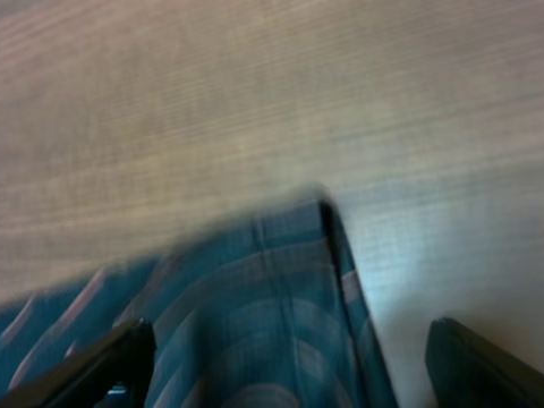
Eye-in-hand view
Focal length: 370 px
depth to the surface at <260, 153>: 13.9 cm
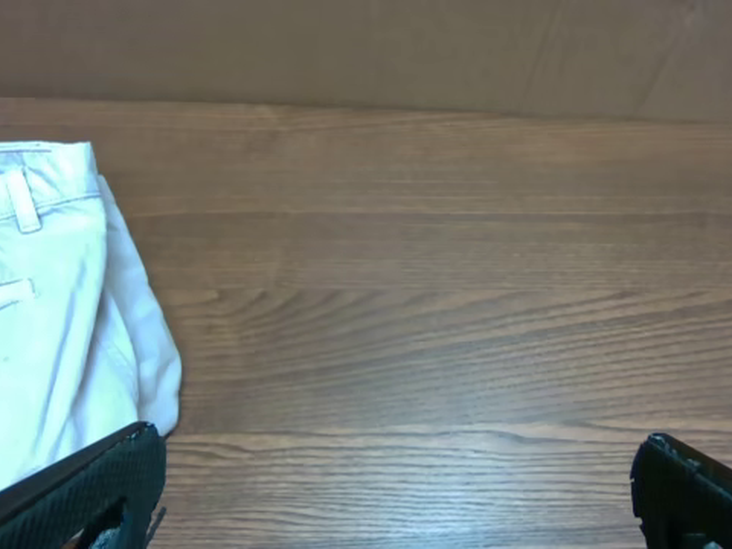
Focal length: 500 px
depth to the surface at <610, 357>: 39.8 cm
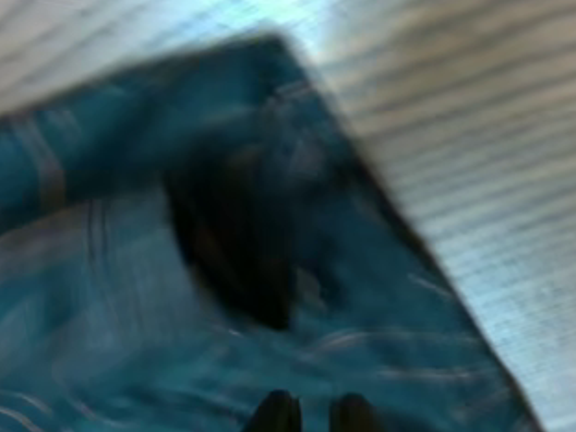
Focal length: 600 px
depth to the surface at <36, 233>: 21.9 cm
